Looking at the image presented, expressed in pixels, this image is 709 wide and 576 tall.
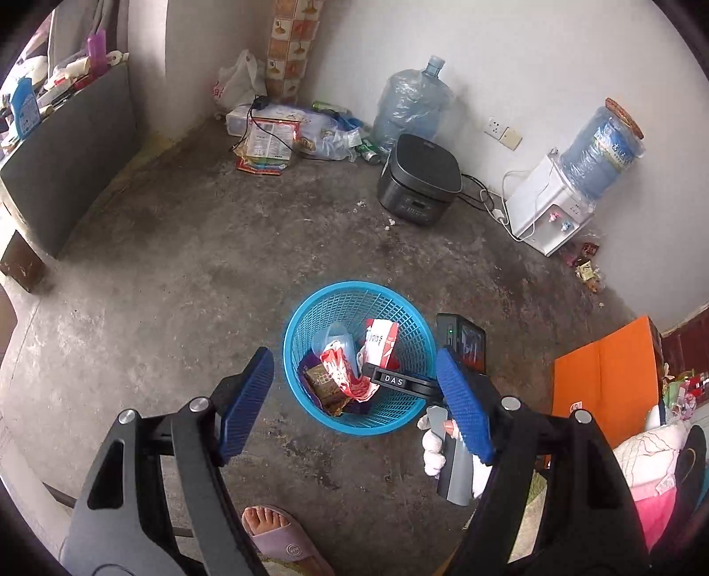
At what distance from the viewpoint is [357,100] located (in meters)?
1.056

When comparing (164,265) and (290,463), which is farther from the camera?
(164,265)

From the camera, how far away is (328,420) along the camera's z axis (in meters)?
0.342

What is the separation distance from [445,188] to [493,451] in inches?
30.25

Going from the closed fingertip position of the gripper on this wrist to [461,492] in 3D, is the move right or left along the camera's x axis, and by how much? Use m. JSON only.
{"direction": "right", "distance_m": 0.109}

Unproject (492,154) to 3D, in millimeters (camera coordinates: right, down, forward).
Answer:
(629, -589, 1051)

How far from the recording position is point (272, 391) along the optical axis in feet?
1.733

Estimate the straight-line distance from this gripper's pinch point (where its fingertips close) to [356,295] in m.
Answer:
0.344

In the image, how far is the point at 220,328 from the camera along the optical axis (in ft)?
1.826

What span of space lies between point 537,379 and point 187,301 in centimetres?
107.3

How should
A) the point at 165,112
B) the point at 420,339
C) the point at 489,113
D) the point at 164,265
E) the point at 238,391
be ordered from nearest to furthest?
the point at 238,391, the point at 420,339, the point at 164,265, the point at 165,112, the point at 489,113

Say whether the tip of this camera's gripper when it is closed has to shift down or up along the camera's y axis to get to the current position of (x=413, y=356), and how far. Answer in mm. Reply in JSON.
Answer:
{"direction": "down", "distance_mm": 101}

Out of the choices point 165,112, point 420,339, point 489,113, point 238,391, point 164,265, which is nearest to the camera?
point 238,391

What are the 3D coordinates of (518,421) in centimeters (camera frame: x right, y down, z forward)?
(5.2, 4.5, 6.8)

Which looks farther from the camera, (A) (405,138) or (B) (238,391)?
(A) (405,138)

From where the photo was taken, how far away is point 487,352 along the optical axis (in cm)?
72.7

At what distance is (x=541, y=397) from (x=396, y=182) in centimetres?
85.0

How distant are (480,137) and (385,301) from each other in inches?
39.39

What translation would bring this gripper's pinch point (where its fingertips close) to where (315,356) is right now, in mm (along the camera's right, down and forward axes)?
(-77, 106, 367)

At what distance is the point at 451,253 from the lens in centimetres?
87.8

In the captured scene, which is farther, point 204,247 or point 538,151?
point 538,151

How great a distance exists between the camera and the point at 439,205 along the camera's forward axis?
779 millimetres

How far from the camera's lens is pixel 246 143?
81.0 cm

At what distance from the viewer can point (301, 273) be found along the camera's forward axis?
68.3 cm

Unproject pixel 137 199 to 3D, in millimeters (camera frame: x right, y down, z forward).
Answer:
(-706, -265, 637)

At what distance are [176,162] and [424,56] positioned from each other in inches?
41.13

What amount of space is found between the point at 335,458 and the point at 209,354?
1.167 ft
